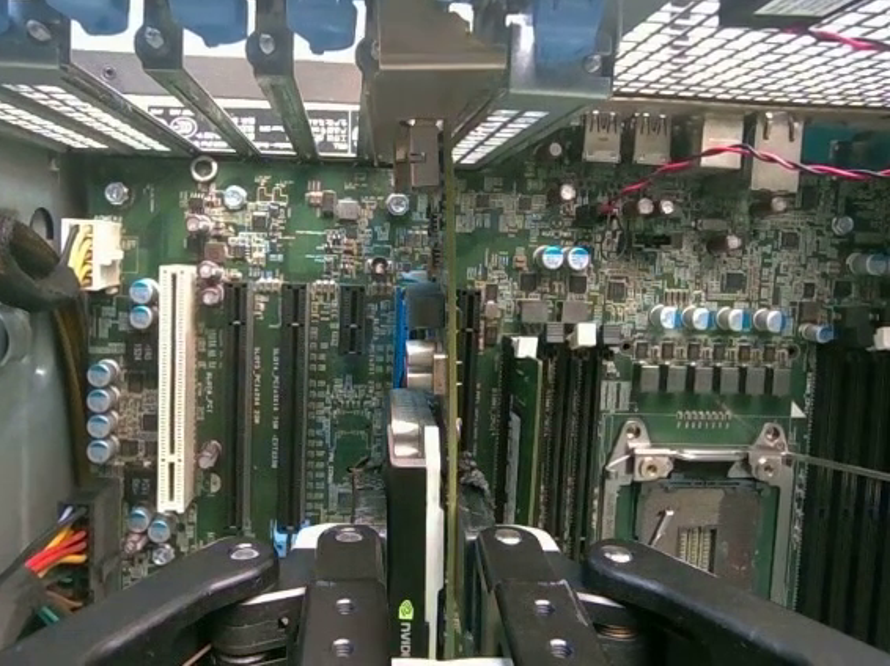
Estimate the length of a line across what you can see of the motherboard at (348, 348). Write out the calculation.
Real span: about 27.3 cm
Edges: (90, 340), (813, 364)
Apparent span = sqrt((813 - 90)^2 + (364 - 340)^2) = 723 px
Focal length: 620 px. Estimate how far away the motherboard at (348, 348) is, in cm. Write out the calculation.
Distance = focal length * real span / apparent span = 620 * 27.3 / 723 = 23.4 cm
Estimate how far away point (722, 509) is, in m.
0.238
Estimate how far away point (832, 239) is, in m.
0.236
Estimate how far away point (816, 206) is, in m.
0.234
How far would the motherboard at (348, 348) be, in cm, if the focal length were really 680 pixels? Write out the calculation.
Distance = focal length * real span / apparent span = 680 * 27.3 / 723 = 25.7 cm
